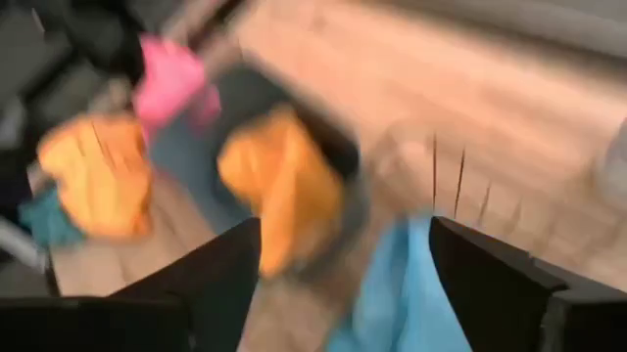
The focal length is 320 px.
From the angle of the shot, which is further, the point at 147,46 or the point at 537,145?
the point at 147,46

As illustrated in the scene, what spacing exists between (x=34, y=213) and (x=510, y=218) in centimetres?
76.3

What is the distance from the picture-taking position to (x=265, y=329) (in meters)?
0.370

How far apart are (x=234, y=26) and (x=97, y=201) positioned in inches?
16.53

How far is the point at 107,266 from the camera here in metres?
0.519

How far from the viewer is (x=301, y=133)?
342 mm

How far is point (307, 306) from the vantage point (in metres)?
0.363

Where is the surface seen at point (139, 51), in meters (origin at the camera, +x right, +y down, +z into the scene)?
(-0.326, -0.228, 0.575)

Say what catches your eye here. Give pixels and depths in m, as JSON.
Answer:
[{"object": "turquoise towel", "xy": [392, 292], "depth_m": 0.277}]

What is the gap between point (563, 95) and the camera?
0.346 m

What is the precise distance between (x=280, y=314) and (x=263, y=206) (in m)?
0.128

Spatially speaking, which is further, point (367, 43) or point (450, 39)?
point (367, 43)

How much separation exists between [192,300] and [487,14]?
1.626 ft

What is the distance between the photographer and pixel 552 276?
2.58 inches

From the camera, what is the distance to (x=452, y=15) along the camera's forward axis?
17.58 inches

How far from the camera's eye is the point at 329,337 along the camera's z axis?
1.109ft

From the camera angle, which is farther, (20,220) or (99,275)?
(20,220)

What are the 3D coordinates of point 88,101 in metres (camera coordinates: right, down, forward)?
(-0.555, -0.183, 0.762)
